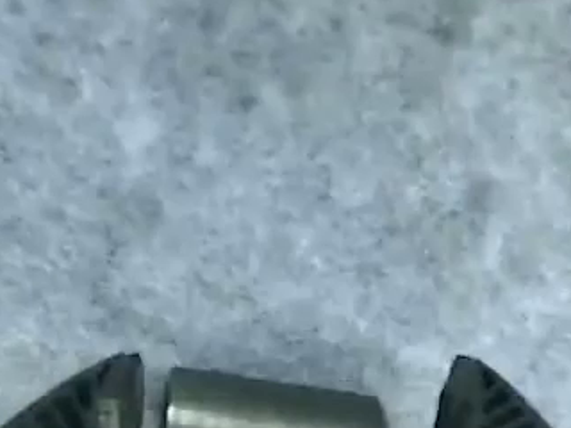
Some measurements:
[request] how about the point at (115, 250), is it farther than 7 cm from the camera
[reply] Yes.
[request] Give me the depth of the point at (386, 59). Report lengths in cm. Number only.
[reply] 11.7
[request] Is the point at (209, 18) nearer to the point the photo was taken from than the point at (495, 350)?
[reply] Yes.
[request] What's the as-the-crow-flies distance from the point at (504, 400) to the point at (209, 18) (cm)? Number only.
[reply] 6.5
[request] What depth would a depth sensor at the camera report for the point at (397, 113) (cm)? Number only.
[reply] 12.0
